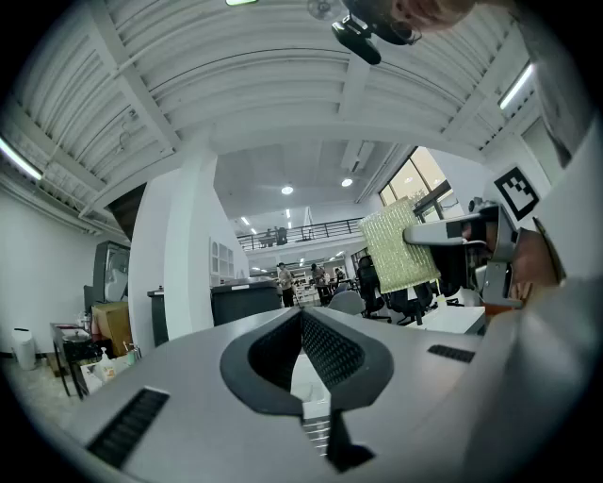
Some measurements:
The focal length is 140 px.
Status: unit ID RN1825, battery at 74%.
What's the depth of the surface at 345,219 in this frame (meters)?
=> It's 7.00 m away.
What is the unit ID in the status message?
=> The unit ID is RN1825.
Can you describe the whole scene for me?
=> A gripper with dark, textured jaws fills the foreground of this fisheye view, with a yellowish-green sponge-like pad held by another device on the right. Behind it is a bright, white indoor workspace with desks, chairs and a few people in the distance. A railed upper level runs across the back, and part of a person can be seen at the top edge.
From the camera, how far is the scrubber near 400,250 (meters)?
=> Maybe 0.19 m.
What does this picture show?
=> It shows a fisheye view over a gripper's dark jaws in a large white workspace, with a yellowish pad held up on the right.
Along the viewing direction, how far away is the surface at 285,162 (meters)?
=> Estimated at 5.31 m.
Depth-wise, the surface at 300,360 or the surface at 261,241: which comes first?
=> I'd say the surface at 300,360.
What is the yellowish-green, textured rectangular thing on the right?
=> It looks like a scrubbing sponge with a shiny mesh cover.
